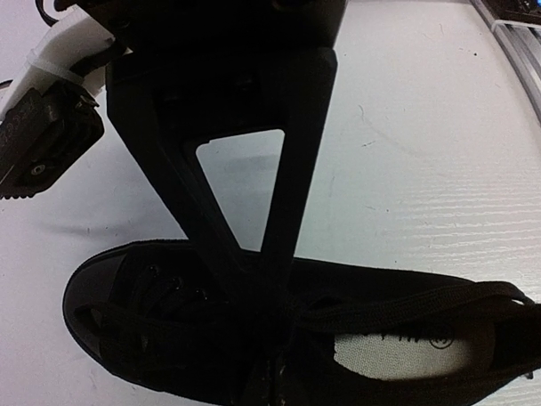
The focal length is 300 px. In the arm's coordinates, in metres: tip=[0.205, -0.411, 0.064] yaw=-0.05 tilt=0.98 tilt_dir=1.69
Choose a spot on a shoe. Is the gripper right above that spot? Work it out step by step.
Shoe: at (344, 347)
Spot straight below the gripper: (307, 362)
Error right in the picture ≈ 0.021 m
Error up in the picture ≈ 0.006 m
Picture right, in the arm's axes = (cos(yaw), sin(yaw)) = (cos(-0.05), sin(-0.05)) = (0.999, -0.050)
Picture up, in the arm's axes = (-sin(yaw), cos(yaw)) = (0.050, 0.999)
Move = error right · picture right + error up · picture up = 0.021 · (0.999, -0.050) + 0.006 · (0.050, 0.999) = (0.021, 0.005) m
Goal = tip + move = (0.205, -0.411) + (0.021, 0.005) = (0.226, -0.406) m
Distance to move = √(0.021² + 0.005²) = 0.022 m
Lined up (within 0.02 m)? 0.022 ≥ 0.02, so no
